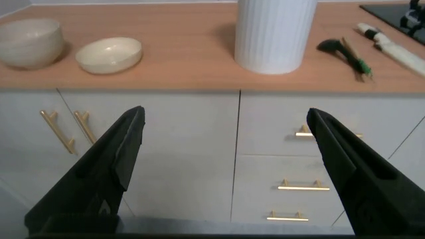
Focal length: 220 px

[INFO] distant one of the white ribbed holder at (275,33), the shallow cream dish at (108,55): the shallow cream dish
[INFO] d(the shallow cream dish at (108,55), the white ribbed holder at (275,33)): 14.1 inches
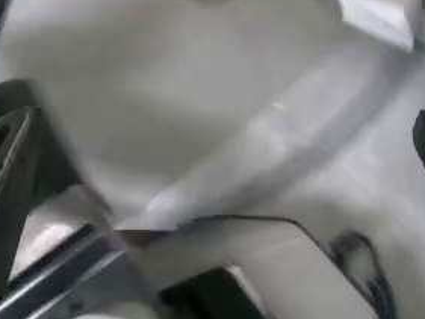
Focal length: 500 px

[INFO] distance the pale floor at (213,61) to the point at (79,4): 10.5 inches
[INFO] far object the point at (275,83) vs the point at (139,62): the point at (275,83)
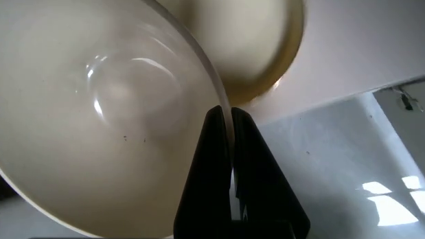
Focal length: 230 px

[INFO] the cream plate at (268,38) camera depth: 8.4 inches
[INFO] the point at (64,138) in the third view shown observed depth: 6.9 inches
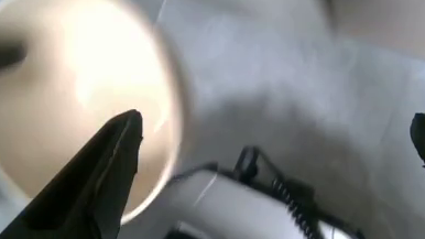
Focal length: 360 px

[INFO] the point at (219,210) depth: 20.2 inches
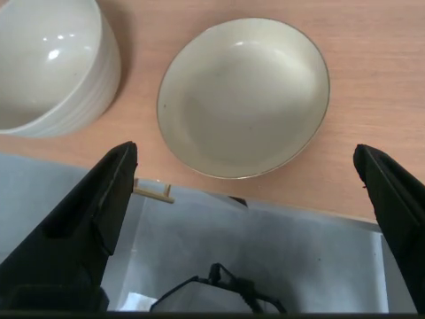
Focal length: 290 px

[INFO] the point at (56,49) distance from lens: 12.4 inches
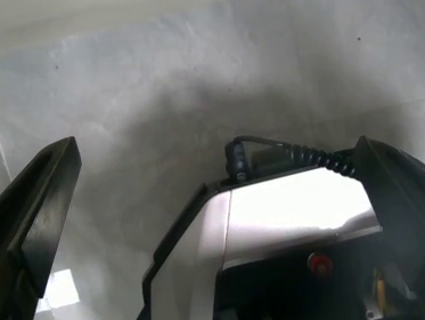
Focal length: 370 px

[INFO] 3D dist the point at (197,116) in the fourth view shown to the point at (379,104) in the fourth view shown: 15.0 inches
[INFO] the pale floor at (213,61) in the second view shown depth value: 33.6 inches
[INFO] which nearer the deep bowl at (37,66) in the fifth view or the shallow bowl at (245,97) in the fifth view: the shallow bowl
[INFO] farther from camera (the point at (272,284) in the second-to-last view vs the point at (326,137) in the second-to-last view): the point at (272,284) in the second-to-last view
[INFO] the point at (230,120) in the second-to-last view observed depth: 10.2 inches
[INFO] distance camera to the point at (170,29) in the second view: 30.1 inches
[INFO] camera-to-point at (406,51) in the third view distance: 6.9 inches
